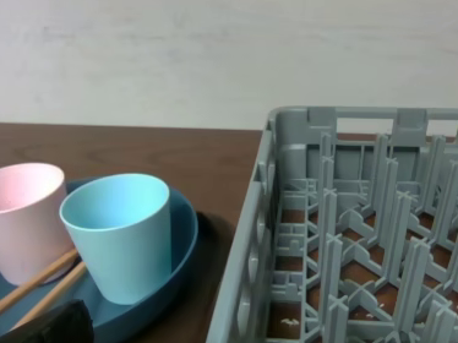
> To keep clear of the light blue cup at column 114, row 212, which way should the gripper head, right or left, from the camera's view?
Right
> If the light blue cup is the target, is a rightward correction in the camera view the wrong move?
Yes
